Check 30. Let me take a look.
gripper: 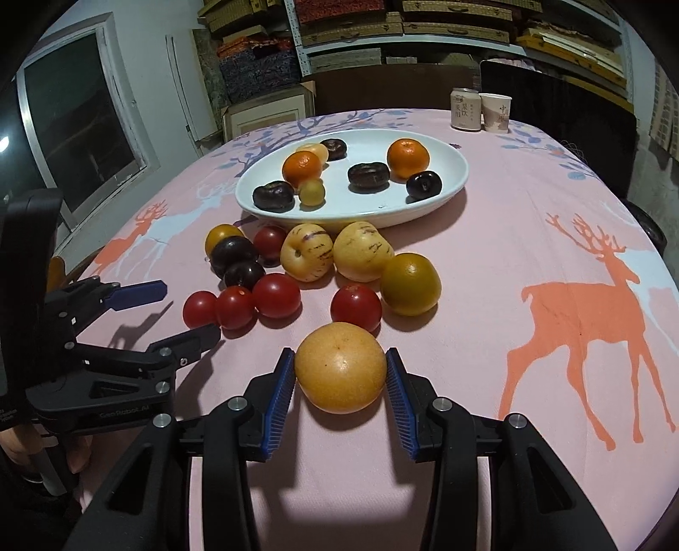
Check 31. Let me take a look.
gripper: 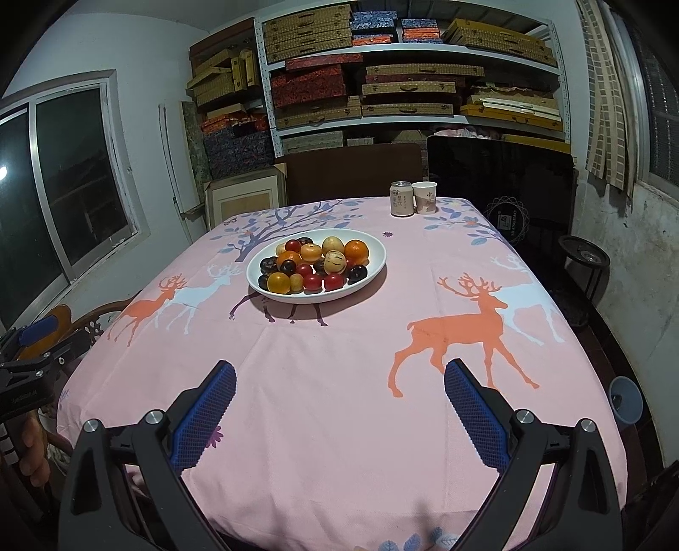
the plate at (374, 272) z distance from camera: 40.2 centimetres
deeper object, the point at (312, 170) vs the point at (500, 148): the point at (312, 170)
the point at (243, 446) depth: 21.8 centimetres
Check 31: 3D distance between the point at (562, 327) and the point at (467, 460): 23.4 centimetres
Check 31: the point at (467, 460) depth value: 17.9 centimetres
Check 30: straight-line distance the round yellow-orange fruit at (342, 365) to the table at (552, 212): 27.0 centimetres
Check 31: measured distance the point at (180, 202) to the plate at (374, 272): 165.2 centimetres
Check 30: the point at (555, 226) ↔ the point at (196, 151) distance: 172.2 centimetres
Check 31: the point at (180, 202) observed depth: 145.6 centimetres
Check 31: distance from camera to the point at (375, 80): 114.2 centimetres
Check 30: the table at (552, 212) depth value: 20.2 centimetres
